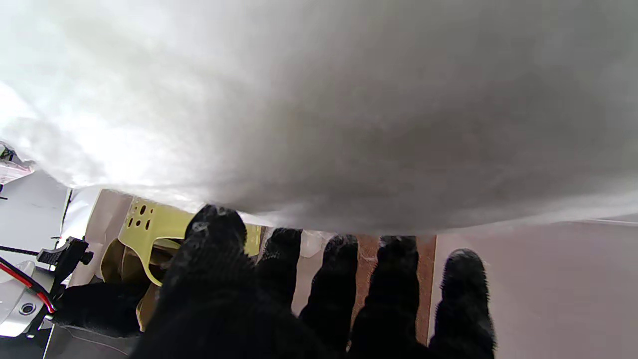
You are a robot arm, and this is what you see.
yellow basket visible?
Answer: Yes.
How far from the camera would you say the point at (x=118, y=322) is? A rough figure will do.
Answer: About 34 cm.
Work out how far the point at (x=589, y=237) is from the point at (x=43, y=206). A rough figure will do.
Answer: About 472 cm.
